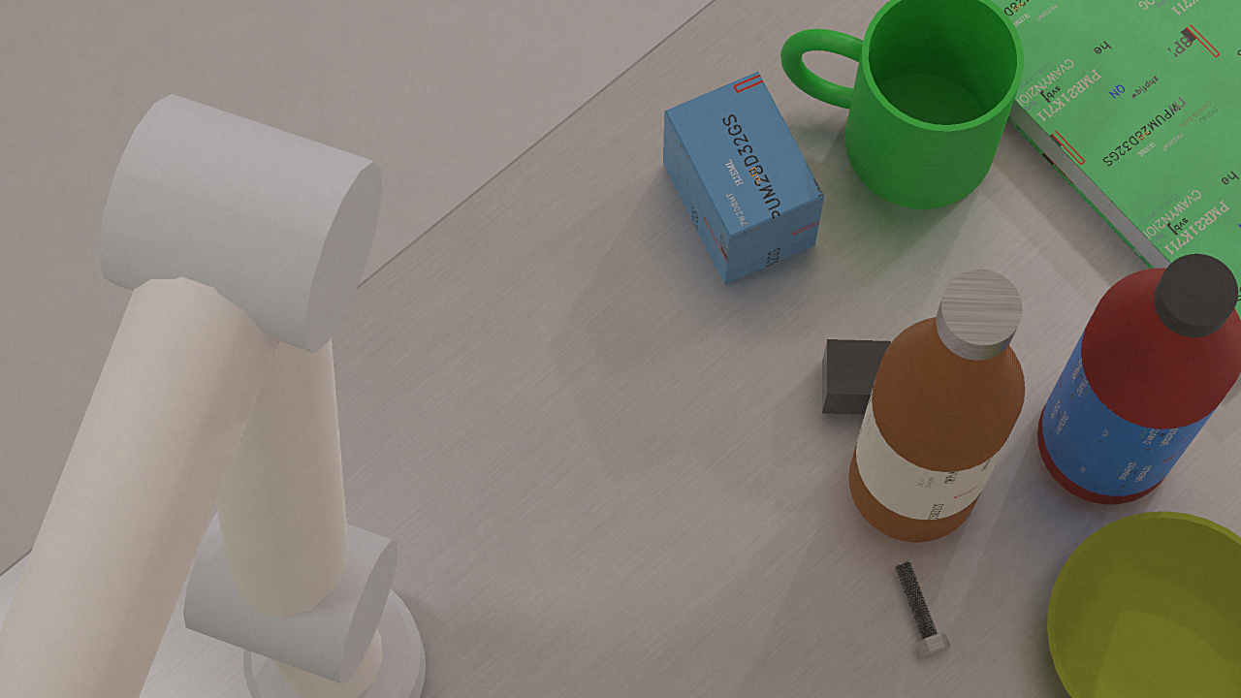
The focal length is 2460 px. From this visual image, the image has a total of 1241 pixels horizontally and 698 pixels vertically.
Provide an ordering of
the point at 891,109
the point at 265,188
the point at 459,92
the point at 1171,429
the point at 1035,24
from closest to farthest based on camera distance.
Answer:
1. the point at 265,188
2. the point at 1171,429
3. the point at 891,109
4. the point at 1035,24
5. the point at 459,92

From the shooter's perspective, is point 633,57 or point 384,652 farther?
point 633,57

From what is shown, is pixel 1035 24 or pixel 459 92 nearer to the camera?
pixel 1035 24

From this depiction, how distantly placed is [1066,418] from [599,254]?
0.238 metres

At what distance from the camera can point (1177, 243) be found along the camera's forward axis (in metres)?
1.140

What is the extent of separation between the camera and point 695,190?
1130 mm

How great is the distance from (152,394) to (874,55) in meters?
0.529

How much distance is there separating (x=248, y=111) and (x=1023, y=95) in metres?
1.113

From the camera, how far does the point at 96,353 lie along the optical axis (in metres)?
2.075

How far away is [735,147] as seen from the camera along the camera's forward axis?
111.5 cm

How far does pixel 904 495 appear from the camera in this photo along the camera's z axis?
105.4 centimetres

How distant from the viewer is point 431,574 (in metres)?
1.114

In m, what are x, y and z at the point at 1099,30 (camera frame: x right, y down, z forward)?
(0.229, -0.152, 1.176)

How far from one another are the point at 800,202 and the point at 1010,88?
10.6 centimetres

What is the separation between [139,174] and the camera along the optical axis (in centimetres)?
69.5

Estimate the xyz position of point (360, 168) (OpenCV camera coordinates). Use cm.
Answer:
(-7.5, -5.2, 70.4)

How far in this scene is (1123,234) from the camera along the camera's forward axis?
3.820ft
